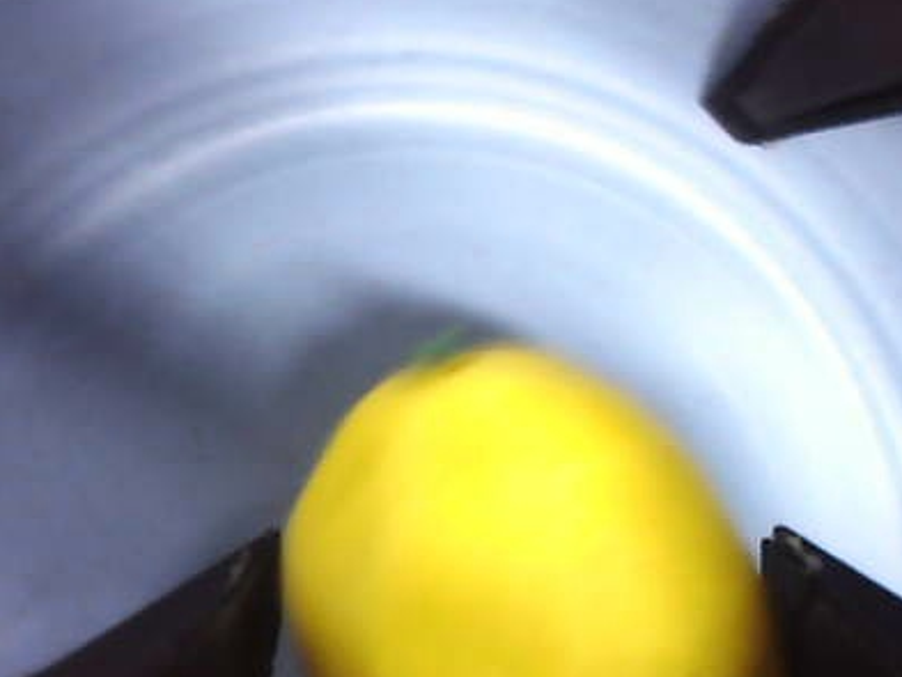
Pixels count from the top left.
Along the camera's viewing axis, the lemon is 10.7cm out.
